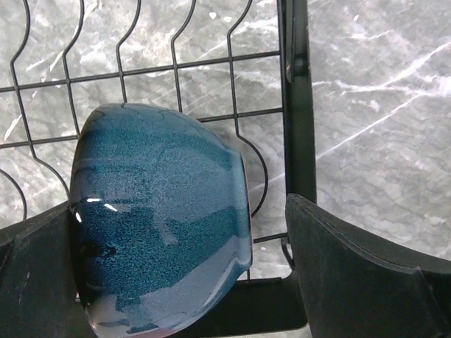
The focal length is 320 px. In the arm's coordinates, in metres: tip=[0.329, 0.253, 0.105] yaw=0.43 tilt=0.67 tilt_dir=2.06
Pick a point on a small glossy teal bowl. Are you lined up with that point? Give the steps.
Small glossy teal bowl: pixel (158, 199)
Going straight down, the gripper lands at: (190, 199)
Gap right in the image ≈ -0.009 m
Gap up in the image ≈ 0.009 m
Image right, in the arm's axes = (cos(yaw), sin(yaw)) = (cos(0.43), sin(0.43)) = (0.909, 0.417)
Image up, in the arm's axes = (-sin(yaw), cos(yaw)) = (-0.417, 0.909)
Move = gap right × image right + gap up × image up = -0.009 × (0.909, 0.417) + 0.009 × (-0.417, 0.909) = (-0.012, 0.004) m
Goal = tip + move = (0.329, 0.253) + (-0.012, 0.004) = (0.317, 0.257) m
Length of the move = √((-0.012)² + 0.004²) = 0.013 m
Lined up (within 0.02 m)? 0.013 < 0.02, so yes
